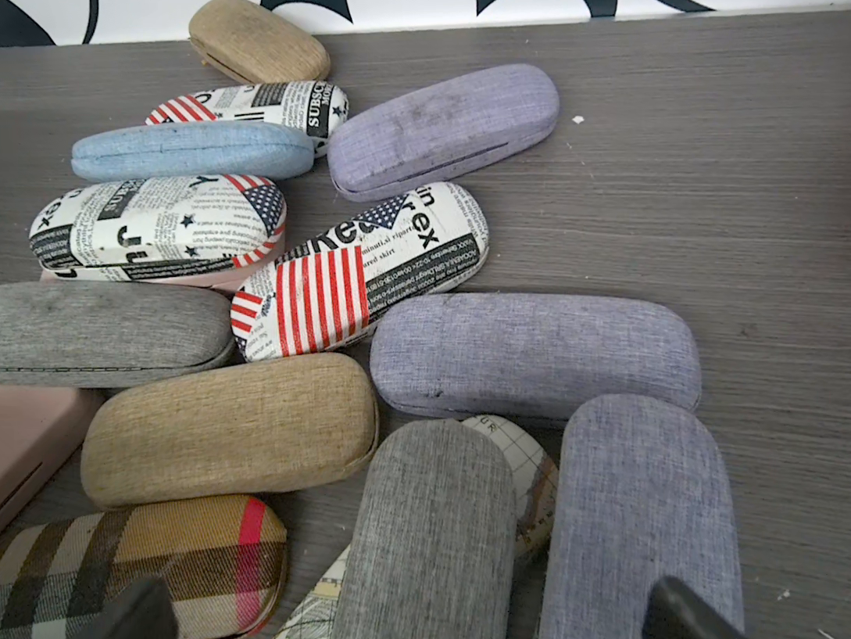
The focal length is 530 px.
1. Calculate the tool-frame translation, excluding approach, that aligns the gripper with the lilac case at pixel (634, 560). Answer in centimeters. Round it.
7 to the right, 6 down
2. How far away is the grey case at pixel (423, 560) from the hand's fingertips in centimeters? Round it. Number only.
9
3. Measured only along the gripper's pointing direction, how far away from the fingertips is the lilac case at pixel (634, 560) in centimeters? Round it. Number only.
6
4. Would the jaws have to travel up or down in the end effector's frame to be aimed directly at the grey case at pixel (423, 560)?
down
